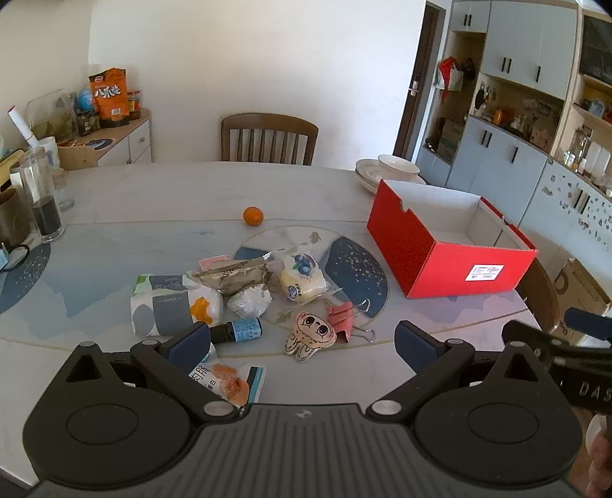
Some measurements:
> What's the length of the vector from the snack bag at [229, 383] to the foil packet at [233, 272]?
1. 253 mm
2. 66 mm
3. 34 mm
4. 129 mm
4
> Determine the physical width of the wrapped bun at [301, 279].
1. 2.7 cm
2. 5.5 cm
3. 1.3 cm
2
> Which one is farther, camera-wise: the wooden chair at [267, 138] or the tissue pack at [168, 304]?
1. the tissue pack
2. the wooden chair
2
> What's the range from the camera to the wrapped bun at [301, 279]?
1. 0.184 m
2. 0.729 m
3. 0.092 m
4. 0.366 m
4
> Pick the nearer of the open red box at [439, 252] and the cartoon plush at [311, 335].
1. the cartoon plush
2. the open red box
1
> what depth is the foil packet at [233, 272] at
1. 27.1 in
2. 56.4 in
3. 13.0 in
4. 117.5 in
3
